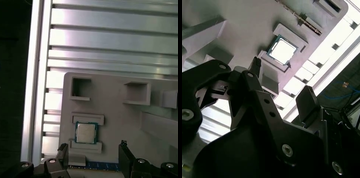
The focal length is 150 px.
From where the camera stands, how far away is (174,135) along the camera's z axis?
0.540 feet

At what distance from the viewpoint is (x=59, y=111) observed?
27.0cm

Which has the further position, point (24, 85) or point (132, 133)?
point (24, 85)

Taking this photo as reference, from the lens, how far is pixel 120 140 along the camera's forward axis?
26.4cm

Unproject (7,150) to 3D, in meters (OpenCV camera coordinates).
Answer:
(-0.621, 0.473, 1.091)

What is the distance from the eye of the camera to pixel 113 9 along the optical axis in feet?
0.927

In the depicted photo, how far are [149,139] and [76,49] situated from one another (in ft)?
0.697

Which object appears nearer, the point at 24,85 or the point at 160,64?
the point at 160,64

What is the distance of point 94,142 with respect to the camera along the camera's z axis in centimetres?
25.1

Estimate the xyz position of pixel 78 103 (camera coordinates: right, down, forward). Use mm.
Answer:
(-19, 26, 264)

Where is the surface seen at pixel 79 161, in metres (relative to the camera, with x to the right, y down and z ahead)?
(-0.016, 0.121, 0.242)

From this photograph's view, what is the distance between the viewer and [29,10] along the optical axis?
3.746 feet

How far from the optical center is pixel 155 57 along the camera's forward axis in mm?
281

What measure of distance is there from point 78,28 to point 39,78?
120mm

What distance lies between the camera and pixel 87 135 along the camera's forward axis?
0.248 m

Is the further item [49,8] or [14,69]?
[14,69]

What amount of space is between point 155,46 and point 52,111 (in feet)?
0.751

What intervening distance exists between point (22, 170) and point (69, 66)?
0.205m

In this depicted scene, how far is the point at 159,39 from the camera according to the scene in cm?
28.2

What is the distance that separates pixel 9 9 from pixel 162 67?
51.03 inches

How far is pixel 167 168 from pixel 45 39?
0.264 m
